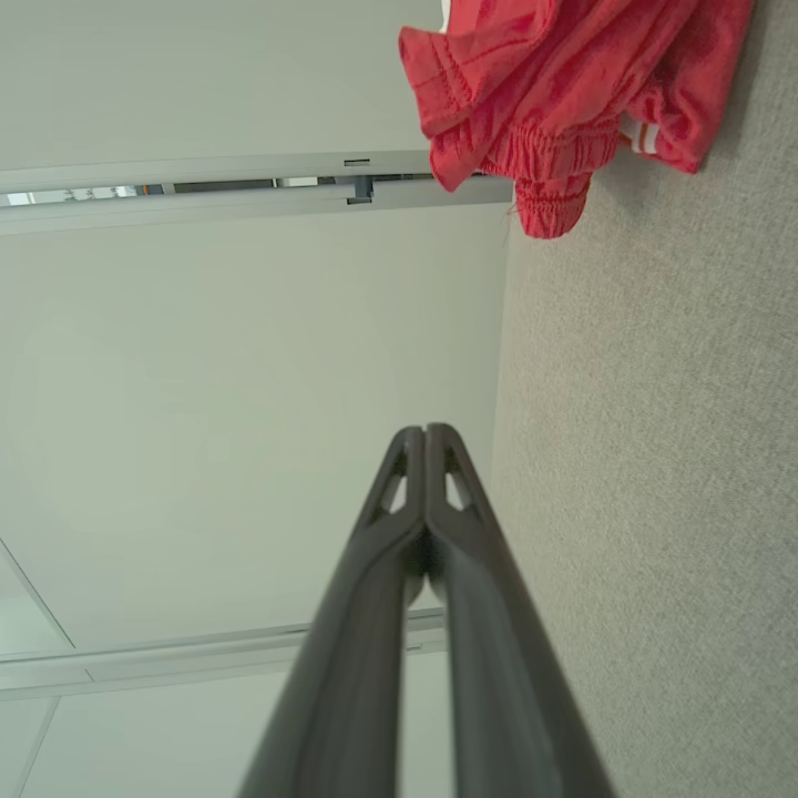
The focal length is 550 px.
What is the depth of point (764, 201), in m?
0.17
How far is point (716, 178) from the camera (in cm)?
18.5
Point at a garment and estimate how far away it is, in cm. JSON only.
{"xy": [538, 68], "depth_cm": 17.1}
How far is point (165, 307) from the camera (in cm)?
80.2
